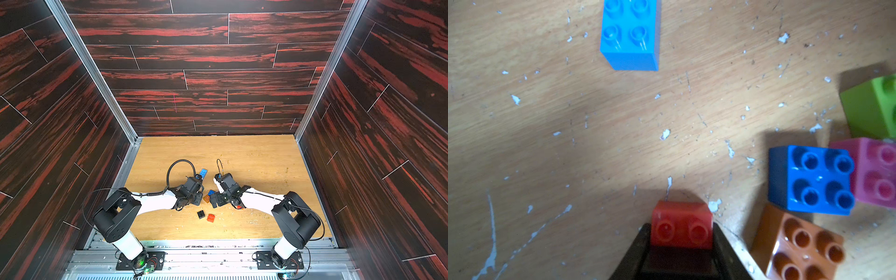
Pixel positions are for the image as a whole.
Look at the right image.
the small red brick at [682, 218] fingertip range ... 2.0 centimetres
